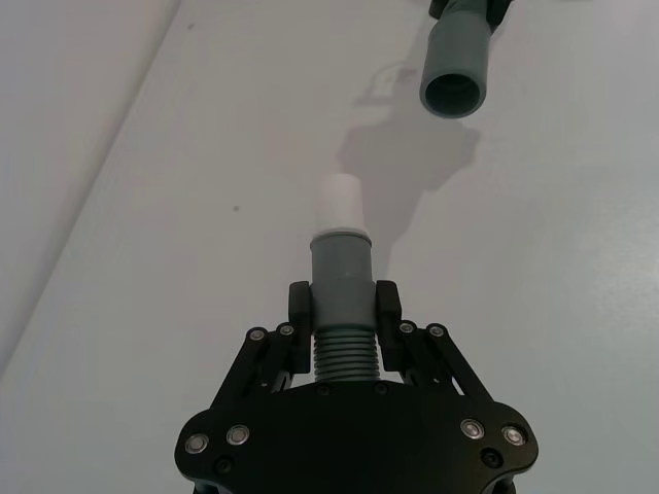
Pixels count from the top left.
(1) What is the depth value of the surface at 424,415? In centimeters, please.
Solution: Approx. 9.9 cm
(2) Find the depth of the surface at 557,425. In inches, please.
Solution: Approx. 8.2 in
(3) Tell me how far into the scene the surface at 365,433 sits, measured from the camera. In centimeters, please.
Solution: Approx. 9.4 cm
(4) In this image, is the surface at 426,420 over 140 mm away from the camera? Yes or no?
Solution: No
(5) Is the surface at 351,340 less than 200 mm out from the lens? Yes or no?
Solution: Yes
